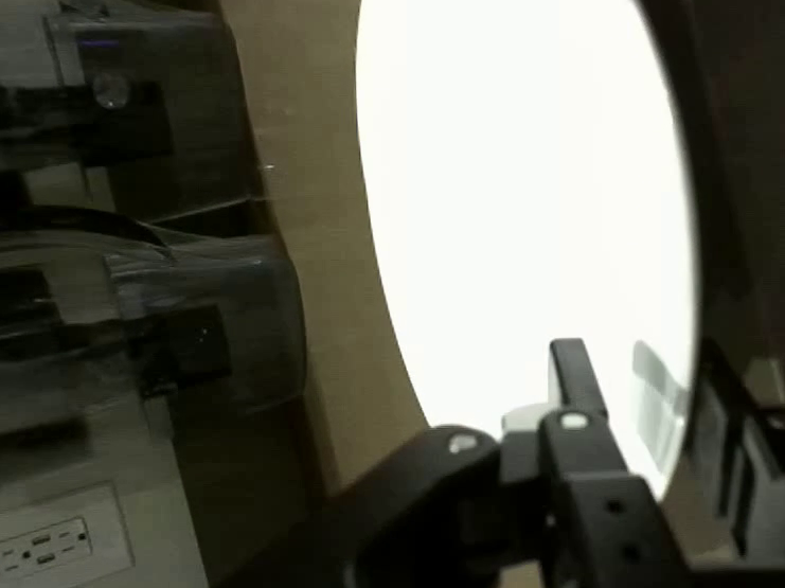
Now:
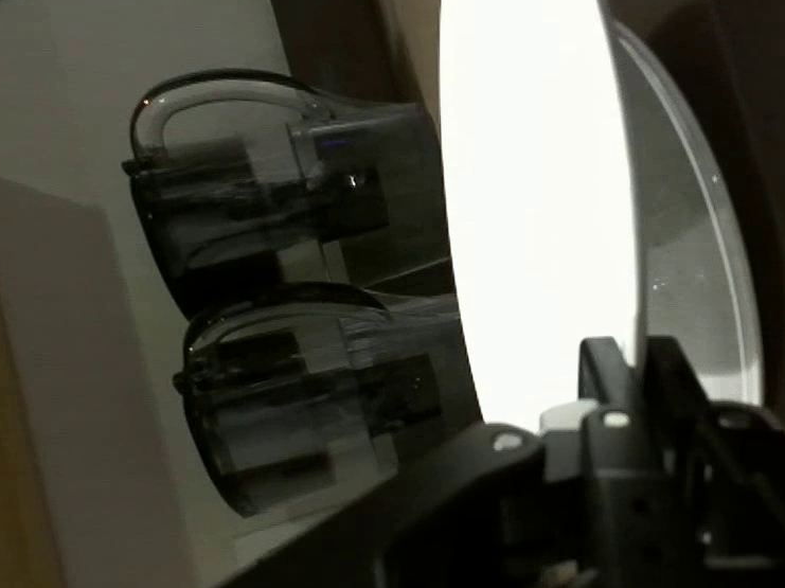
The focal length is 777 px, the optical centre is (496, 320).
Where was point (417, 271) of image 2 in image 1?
[207, 212]
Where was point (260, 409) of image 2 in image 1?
out of view
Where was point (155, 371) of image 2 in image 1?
out of view
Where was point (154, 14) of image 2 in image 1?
out of view
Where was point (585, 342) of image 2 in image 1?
moved
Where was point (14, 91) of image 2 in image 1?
out of view
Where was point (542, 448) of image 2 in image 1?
on the gripper
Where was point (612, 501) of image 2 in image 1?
on the gripper
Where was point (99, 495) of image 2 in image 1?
out of view
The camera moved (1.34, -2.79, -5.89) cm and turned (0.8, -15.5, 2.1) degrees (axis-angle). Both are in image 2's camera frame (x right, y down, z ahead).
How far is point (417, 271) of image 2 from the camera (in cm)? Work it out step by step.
Match in image 1: (207, 212)
Lens distortion: small
With the camera's turn undone = (207, 212) rotated by (-0.8, 15.5, -2.1) degrees = (426, 235)
Disparity in y = 235 - 271 = -36 px
Pixels from centre = 235 - 320 = -85 px
Depth = (focal length * move down - pixels from centre * move ahead) / disparity = (777 * (-2.79) - (-85) * (-5.89)) / (-36) = (-2167.83 - 500.65) / (-36) = -2668.48 / (-36) = 74.1 cm
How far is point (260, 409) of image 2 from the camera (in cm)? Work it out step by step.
Match in image 1: out of view, so can't triangulate
Depth: about 63.2 cm
